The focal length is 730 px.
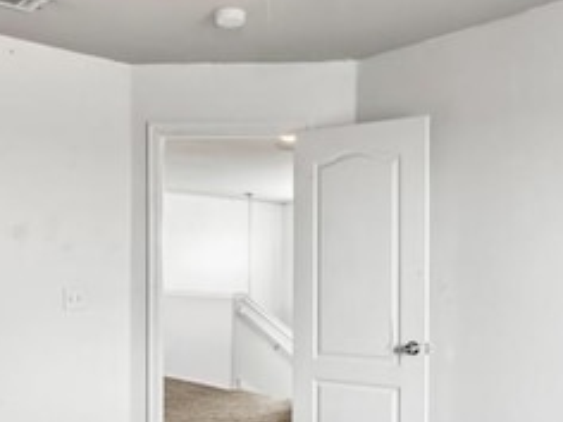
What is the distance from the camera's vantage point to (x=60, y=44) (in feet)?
11.6

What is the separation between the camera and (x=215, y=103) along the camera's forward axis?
386 centimetres

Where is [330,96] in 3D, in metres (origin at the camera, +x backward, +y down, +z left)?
(-3.84, -0.58, -0.25)

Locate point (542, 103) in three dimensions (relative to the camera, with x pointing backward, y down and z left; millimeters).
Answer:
(-3095, -433, -1075)

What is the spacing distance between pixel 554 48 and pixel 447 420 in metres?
1.67

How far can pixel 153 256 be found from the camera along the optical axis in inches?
149

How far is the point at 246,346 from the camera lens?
757 cm

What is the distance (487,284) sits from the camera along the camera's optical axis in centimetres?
321

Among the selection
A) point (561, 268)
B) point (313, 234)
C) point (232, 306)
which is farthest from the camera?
point (232, 306)

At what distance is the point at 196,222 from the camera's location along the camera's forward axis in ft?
30.6

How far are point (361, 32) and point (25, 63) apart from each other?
1.58 meters

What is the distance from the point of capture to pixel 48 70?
3.58m

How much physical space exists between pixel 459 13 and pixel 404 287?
1222mm

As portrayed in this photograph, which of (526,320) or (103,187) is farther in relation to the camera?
(103,187)

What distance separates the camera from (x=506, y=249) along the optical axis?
3.16 m

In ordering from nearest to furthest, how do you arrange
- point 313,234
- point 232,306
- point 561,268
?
1. point 561,268
2. point 313,234
3. point 232,306

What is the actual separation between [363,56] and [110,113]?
1.31 metres

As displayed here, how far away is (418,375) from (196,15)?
1872 mm

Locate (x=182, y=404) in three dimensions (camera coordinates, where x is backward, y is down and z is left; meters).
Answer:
(-6.47, 1.75, 0.90)

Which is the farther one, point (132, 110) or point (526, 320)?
point (132, 110)

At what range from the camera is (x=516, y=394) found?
307 centimetres

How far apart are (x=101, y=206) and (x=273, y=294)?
21.8 feet

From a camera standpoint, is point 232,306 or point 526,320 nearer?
point 526,320
